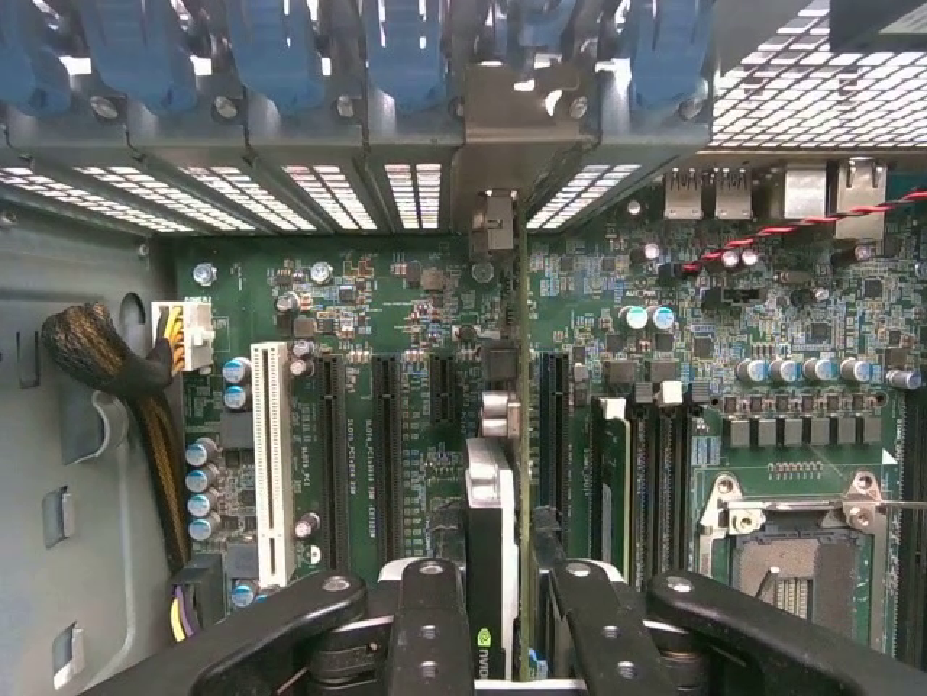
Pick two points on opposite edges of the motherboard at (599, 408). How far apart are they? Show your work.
Actual size ~ 27.6 cm
Edges: (182, 382), (905, 427)
Apparent size = sqrt((905 - 182)**2 + (427 - 382)**2) = 724 px
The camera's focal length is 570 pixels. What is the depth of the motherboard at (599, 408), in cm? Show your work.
Depth = focal length * actual size / apparent size = 570 * 27.6 / 724 = 21.7 cm
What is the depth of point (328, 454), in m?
0.209
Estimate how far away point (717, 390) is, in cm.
21.7
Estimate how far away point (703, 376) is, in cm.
21.6
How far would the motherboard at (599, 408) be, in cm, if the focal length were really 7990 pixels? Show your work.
Depth = focal length * actual size / apparent size = 7990 * 27.6 / 724 = 304.6 cm
